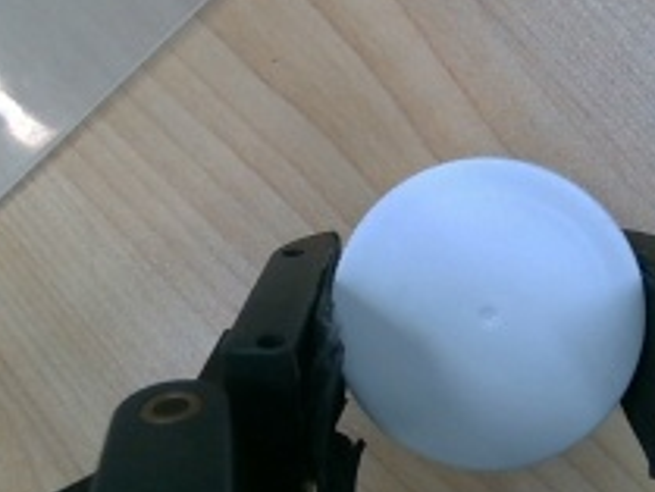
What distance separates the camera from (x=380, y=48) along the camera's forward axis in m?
0.138

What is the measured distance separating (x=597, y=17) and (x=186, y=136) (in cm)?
8.7

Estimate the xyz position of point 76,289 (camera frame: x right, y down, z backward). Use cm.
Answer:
(-5.1, 0.9, -14.8)

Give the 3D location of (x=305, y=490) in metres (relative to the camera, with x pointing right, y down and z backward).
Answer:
(-0.002, 0.027, -0.077)

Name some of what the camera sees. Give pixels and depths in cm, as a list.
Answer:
- white ball (487, 314): 8.2 cm

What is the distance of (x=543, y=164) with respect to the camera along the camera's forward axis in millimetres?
134

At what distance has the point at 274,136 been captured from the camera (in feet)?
0.465

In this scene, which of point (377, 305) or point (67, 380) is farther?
point (67, 380)

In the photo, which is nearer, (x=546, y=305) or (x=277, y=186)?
(x=546, y=305)

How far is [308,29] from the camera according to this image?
0.140 metres

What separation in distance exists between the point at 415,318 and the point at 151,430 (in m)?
0.033

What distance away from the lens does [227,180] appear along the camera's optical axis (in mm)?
143

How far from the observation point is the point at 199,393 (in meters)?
0.073

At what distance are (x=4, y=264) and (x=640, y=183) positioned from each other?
0.132 metres

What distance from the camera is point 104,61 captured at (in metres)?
0.145

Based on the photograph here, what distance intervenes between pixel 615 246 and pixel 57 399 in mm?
118

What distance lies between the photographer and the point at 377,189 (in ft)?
0.457
